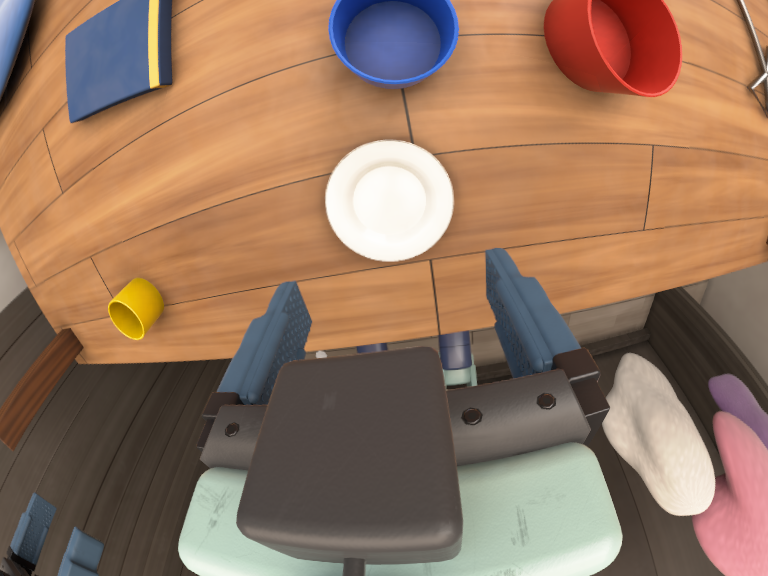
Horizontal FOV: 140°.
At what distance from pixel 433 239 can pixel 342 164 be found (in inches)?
4.05

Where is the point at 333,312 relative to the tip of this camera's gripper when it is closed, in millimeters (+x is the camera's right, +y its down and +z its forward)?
(-59, 27, 180)

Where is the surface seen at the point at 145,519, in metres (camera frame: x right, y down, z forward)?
(-0.686, 0.666, 0.536)

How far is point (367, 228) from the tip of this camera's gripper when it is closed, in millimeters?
132

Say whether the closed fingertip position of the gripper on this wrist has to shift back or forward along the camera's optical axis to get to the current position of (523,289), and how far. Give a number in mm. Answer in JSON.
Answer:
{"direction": "back", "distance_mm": 46}

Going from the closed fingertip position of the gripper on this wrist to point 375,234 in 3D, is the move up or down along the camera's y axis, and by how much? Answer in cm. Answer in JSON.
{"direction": "up", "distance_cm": 4.8}

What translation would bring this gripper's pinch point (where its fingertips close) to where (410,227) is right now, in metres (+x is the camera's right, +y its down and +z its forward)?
(0.019, -0.054, 0.119)

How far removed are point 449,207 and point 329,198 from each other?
0.103 m

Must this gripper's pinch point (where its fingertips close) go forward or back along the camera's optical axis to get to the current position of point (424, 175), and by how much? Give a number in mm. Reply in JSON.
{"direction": "forward", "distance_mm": 87}

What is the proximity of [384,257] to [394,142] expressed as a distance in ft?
0.342

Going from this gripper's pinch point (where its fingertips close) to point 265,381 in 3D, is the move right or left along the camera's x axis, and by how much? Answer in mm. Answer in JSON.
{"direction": "left", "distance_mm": 47}

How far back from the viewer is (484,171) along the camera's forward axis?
25.1 cm

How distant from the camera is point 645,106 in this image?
196 mm

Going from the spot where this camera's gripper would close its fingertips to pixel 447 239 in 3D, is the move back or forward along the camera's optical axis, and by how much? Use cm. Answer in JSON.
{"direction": "forward", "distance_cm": 13.0}

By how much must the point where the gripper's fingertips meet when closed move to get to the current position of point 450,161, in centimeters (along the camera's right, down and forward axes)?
(5.2, -10.7, 8.9)

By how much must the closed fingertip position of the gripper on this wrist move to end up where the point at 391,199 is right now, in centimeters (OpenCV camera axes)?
(0.2, -7.6, 10.5)

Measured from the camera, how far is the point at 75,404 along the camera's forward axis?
0.461m

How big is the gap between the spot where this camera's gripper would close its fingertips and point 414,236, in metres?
0.128

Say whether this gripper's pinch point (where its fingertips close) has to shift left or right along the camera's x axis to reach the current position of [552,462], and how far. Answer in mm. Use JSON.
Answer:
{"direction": "right", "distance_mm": 29}

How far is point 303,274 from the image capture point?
31.2 centimetres
